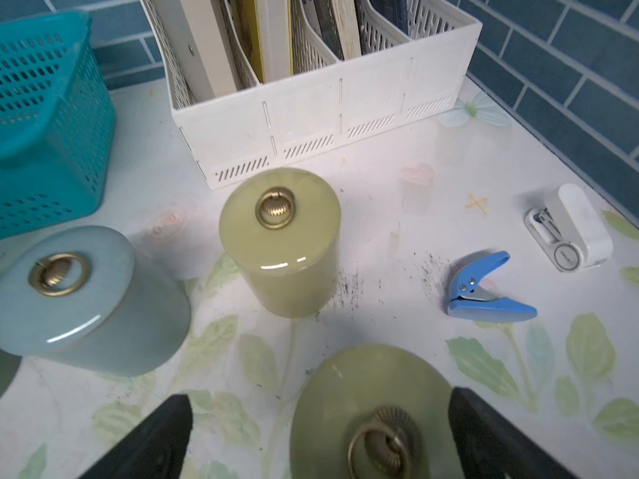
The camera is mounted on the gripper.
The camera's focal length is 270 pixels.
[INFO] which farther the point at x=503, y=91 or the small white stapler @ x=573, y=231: the point at x=503, y=91
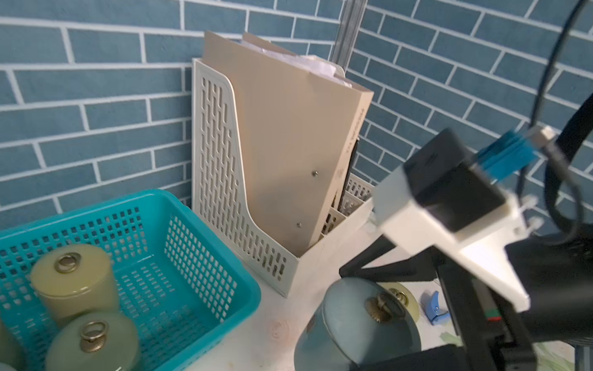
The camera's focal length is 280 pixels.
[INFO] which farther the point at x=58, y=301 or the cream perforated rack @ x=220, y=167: the cream perforated rack @ x=220, y=167
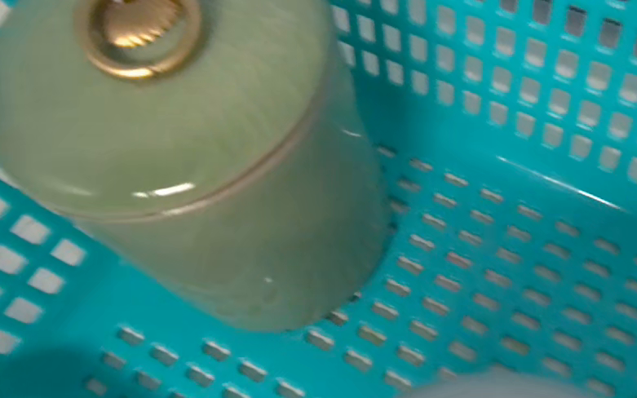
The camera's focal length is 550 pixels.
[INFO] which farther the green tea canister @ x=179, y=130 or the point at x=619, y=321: the point at x=619, y=321
